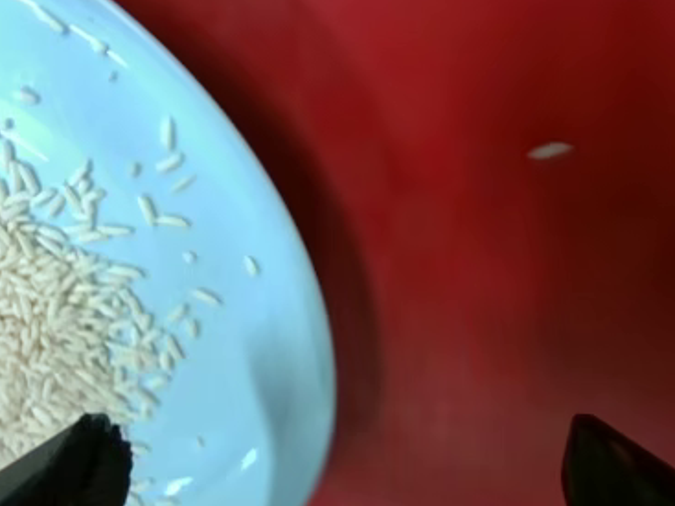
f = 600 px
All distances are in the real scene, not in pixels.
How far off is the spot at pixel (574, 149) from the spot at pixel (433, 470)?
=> My estimate is 9.2 centimetres.
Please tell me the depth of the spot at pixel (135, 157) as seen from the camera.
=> About 11.8 centimetres.
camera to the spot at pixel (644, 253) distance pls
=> 12.4 centimetres or so.
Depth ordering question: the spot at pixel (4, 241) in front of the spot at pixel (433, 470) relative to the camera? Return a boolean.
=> True
